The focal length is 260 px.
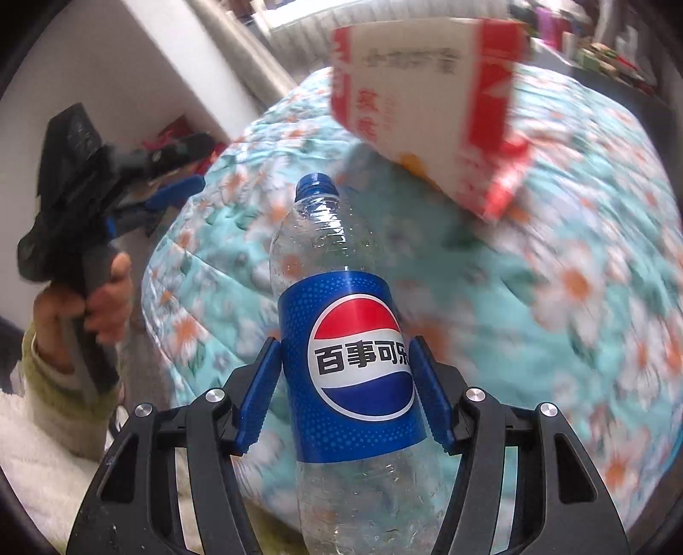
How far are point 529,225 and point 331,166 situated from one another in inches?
7.13

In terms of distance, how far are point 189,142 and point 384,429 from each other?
0.581 ft

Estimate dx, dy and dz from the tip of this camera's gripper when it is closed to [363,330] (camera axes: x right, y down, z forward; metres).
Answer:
(0.005, -0.018, -0.031)

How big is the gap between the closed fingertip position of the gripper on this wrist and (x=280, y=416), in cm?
6.8

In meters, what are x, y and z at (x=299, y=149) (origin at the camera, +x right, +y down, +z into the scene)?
(-0.055, -0.150, 0.268)

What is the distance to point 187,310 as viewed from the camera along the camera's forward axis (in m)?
0.223

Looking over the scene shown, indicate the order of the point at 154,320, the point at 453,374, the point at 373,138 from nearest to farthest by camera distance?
the point at 453,374 → the point at 373,138 → the point at 154,320

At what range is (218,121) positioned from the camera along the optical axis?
936 mm

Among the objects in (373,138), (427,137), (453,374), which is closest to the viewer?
(453,374)

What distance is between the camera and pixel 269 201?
0.240 meters

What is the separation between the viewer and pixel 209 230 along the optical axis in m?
0.263

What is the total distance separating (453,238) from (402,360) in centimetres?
9.6

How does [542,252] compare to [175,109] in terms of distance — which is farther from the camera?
[175,109]

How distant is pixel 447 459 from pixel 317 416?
8.1 centimetres

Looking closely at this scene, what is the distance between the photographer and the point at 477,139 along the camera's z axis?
0.125 m

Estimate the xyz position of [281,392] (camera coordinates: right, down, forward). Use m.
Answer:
(-0.043, 0.072, 0.155)

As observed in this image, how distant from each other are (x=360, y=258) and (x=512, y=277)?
9.5cm

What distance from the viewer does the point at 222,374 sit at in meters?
0.175

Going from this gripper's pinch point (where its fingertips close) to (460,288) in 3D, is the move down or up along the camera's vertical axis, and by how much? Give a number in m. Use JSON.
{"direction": "up", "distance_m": 0.032}

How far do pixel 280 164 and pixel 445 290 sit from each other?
0.222 m

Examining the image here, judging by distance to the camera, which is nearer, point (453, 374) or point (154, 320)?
point (453, 374)

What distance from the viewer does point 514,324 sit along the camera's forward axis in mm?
126

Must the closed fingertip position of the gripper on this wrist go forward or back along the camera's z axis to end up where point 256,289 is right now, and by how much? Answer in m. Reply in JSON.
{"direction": "forward", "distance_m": 0.071}

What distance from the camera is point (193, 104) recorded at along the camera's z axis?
828 mm

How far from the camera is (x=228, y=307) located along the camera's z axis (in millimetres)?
205

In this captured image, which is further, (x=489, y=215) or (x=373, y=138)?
(x=373, y=138)

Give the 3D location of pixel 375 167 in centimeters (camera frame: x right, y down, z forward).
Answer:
(2.4, -10.0, 21.5)
